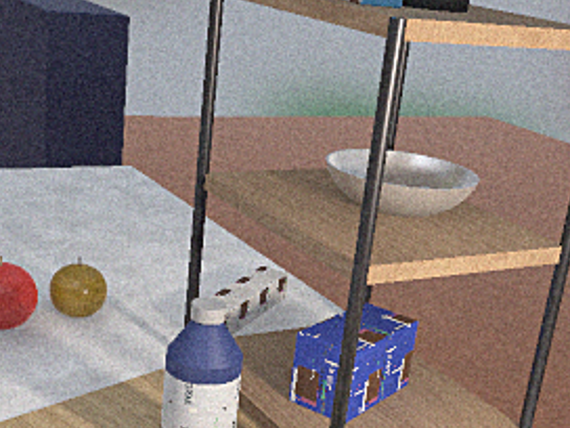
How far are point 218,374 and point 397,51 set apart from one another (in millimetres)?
301

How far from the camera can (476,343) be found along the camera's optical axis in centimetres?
290.3

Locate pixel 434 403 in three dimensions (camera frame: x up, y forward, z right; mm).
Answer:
(-196, 973, 155)

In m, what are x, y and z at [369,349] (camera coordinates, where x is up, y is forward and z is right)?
(-0.130, 0.910, 0.082)

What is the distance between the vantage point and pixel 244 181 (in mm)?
980

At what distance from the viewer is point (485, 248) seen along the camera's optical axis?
2.794 feet

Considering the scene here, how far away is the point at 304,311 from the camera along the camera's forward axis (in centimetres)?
122.8

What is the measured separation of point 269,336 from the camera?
3.579 feet

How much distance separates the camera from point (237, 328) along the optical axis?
113.9 centimetres

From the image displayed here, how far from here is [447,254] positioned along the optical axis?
0.82 meters

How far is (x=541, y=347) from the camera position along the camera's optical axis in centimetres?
91.1
